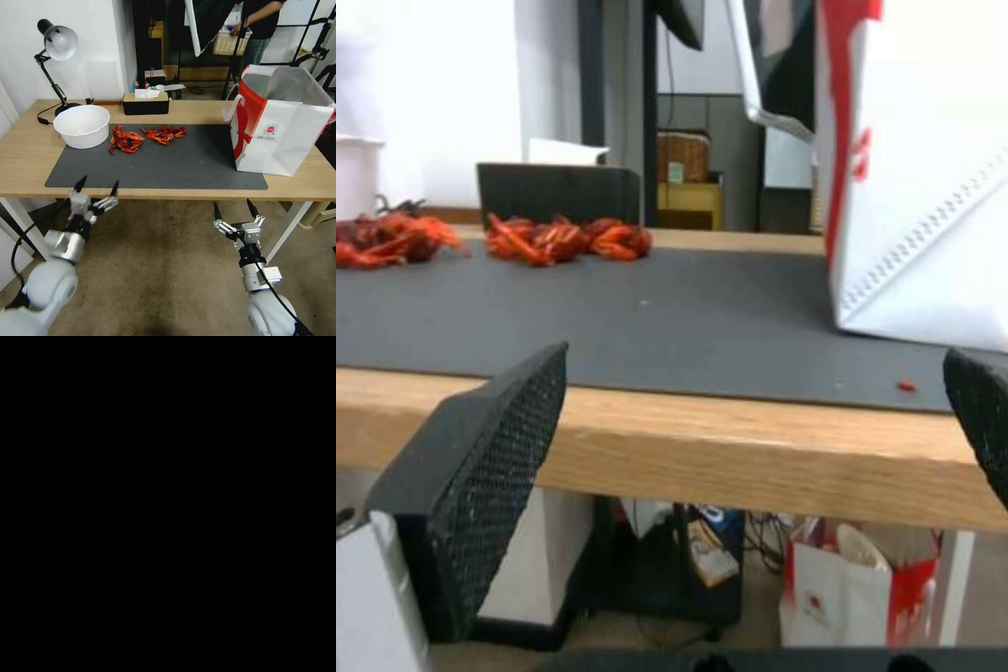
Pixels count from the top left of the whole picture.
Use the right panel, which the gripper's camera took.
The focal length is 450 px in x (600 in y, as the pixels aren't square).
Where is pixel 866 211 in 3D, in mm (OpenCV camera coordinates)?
(112, -54, 250)

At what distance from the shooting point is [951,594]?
2.591 feet

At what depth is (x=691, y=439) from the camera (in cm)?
17.1

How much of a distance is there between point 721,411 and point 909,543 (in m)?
1.019

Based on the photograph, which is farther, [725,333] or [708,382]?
[725,333]

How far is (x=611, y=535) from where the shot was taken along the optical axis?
1.170m

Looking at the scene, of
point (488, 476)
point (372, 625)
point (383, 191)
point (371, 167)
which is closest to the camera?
point (372, 625)

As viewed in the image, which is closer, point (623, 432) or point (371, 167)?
point (623, 432)

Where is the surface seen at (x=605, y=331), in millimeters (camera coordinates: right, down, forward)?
(-40, -2, 281)

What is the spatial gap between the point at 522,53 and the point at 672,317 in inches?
28.60

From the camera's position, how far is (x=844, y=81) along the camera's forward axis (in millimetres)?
273

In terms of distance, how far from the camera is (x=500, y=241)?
50.4 cm

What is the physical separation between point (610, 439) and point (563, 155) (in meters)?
0.639

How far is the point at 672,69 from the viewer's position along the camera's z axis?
2560 mm

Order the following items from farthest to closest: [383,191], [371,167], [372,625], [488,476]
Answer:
[383,191] → [371,167] → [488,476] → [372,625]

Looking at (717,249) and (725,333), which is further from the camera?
(717,249)

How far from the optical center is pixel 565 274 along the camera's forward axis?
17.03 inches

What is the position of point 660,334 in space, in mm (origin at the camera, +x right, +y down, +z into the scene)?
(-6, -1, 274)

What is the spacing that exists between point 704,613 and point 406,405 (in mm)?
1011

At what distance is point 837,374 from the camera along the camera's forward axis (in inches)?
8.56

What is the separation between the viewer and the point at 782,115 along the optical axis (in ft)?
3.636

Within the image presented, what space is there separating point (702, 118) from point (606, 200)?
6.983ft
